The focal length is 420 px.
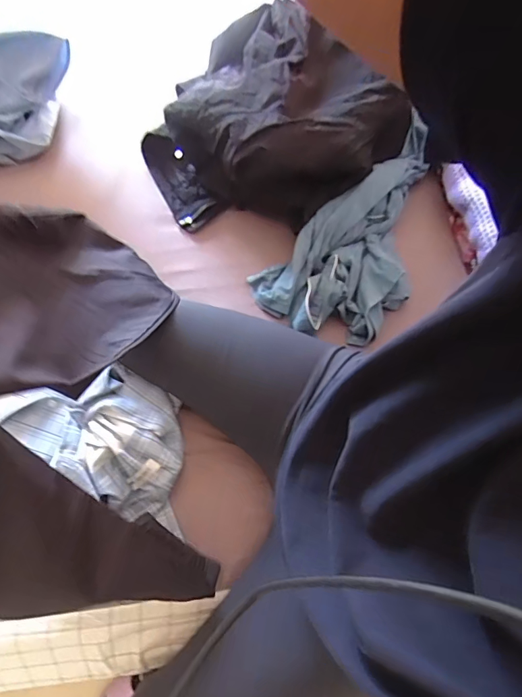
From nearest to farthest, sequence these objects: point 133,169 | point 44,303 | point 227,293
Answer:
point 44,303 < point 227,293 < point 133,169

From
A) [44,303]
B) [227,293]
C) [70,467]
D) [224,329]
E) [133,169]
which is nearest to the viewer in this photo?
[44,303]

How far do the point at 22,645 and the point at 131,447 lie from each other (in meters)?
0.299

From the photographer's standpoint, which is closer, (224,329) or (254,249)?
(224,329)

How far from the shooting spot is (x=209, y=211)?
0.839m

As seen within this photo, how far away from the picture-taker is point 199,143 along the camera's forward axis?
30.81 inches

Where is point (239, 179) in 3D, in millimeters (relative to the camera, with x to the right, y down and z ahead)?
(-38, -274, 726)

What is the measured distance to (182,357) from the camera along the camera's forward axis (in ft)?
1.987

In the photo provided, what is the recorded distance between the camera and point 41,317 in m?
0.485

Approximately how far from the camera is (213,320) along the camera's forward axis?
0.631 metres

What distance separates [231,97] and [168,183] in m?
0.213

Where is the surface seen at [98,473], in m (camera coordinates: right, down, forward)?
(-0.223, 0.171, 0.556)

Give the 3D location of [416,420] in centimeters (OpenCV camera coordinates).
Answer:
(8.9, 4.2, 24.6)

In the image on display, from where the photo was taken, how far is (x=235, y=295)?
76.8cm

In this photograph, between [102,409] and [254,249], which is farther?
[254,249]

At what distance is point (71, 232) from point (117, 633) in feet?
1.853

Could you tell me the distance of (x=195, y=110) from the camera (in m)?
0.755

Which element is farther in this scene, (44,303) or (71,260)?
(71,260)

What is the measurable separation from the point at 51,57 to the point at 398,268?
75.6 cm

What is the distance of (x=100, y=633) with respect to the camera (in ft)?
1.779

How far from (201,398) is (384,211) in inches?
18.87

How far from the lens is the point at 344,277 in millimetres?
718

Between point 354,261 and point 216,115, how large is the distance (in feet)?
1.072
